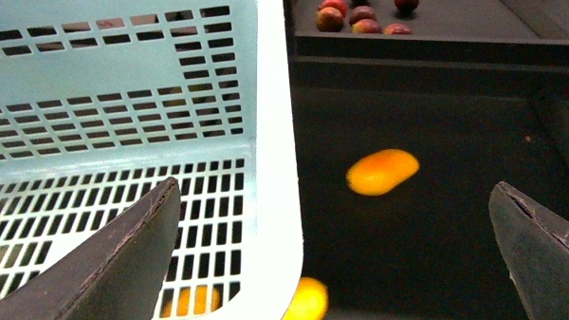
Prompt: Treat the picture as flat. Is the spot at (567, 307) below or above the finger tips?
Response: below

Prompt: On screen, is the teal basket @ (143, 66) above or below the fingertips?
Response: above

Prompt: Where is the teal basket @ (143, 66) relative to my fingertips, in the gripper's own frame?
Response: left by 6.1 in, down by 2.7 in, forward by 9.4 in

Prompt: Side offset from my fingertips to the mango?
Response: right by 4.1 in

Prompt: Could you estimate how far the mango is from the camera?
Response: 21.0 in

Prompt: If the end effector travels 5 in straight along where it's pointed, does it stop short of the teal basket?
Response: yes

